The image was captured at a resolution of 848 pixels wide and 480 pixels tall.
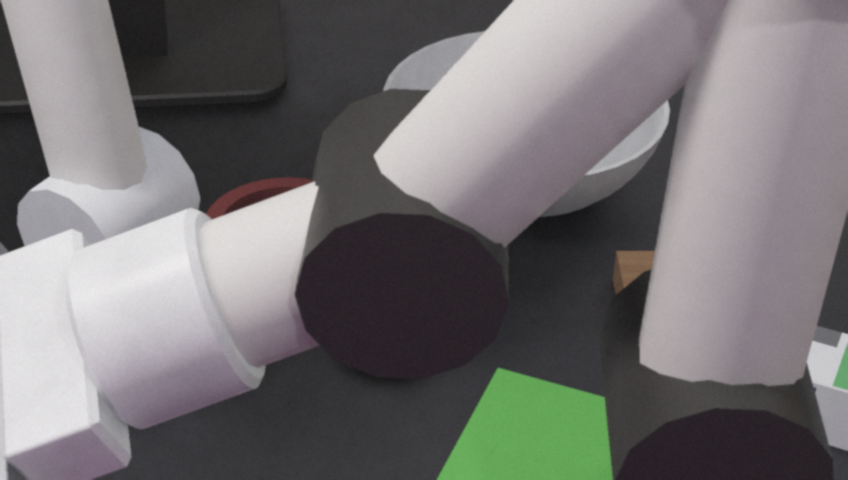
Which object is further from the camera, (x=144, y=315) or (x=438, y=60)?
(x=438, y=60)

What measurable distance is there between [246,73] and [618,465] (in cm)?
60.3

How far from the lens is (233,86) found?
3.397 ft

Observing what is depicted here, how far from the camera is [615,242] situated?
0.918 m

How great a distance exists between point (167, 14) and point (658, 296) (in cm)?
69.3

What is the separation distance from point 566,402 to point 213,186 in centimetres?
28.9

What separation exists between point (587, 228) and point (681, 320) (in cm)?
43.4

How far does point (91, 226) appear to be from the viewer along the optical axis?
27.91 inches

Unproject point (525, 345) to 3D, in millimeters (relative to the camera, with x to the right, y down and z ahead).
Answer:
(56, 59, 838)

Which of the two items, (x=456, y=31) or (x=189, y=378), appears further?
(x=456, y=31)

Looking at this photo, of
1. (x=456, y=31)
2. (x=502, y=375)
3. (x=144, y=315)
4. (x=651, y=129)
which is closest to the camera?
(x=144, y=315)

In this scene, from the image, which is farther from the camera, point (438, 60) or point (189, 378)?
point (438, 60)

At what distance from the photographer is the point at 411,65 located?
973mm

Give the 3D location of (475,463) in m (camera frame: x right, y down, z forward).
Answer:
(0.026, 0.112, 0.757)

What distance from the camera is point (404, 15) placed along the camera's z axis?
1.145 meters

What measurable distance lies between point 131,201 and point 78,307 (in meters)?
0.193

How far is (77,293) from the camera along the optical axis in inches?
21.19

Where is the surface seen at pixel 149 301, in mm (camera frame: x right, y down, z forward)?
(-97, 22, 531)

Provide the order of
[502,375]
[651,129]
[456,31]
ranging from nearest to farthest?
[502,375]
[651,129]
[456,31]

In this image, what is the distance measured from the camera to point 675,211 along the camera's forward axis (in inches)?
19.01

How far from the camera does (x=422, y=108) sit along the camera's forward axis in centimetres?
51.2

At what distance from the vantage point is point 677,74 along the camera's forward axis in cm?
45.7
